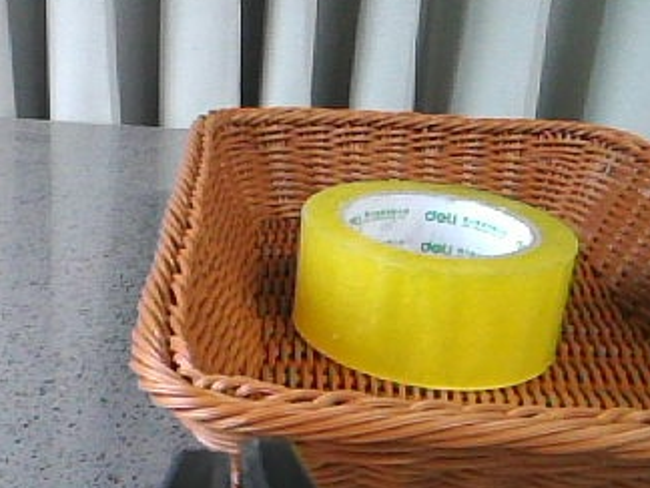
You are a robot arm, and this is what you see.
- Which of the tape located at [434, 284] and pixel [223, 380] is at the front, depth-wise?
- pixel [223, 380]
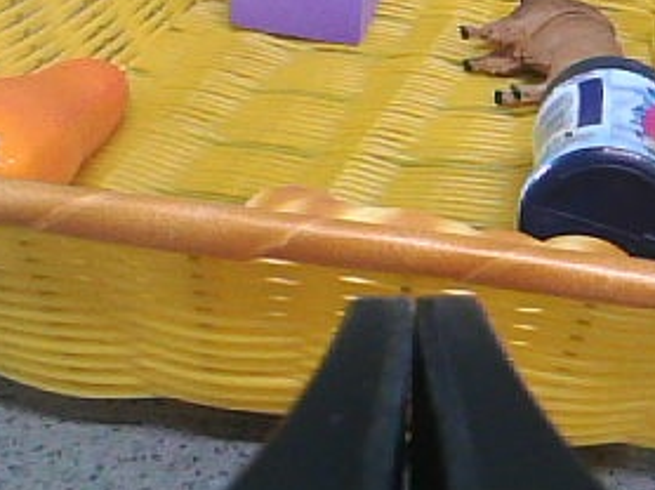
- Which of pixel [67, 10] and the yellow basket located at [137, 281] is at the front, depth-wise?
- the yellow basket located at [137, 281]
